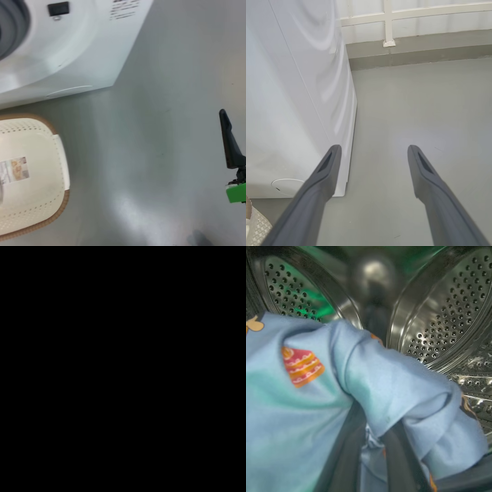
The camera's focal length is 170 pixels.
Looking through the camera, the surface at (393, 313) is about three hundred forty-nine millimetres away.
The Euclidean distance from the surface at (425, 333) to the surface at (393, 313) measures eighty-eight millimetres.
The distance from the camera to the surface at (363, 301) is three hundred forty-three millimetres.
